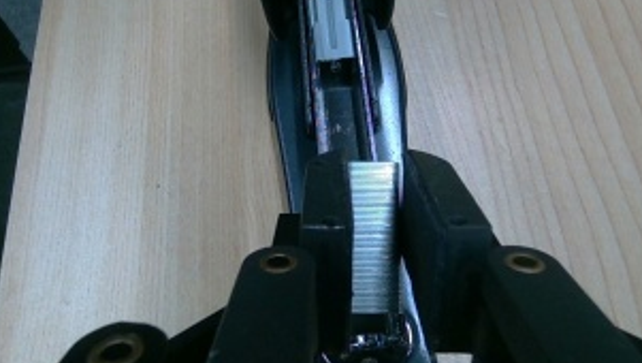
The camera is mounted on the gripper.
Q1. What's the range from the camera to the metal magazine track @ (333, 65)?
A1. 0.149 meters

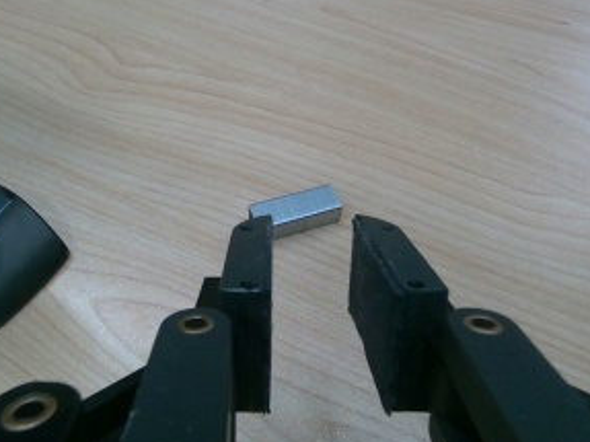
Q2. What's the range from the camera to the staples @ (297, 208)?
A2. 0.173 meters

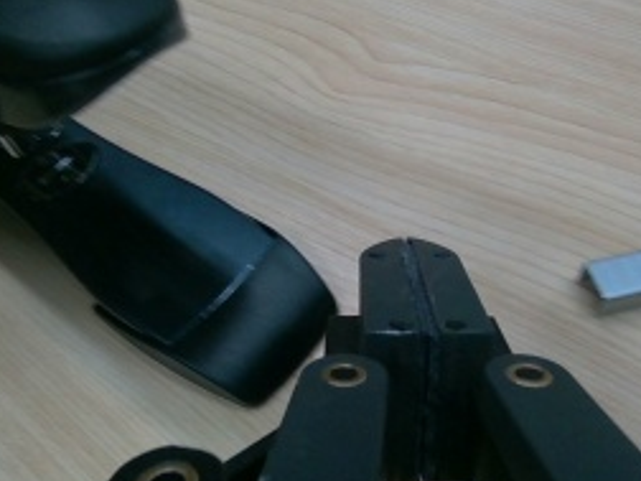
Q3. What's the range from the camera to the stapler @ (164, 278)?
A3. 0.162 meters

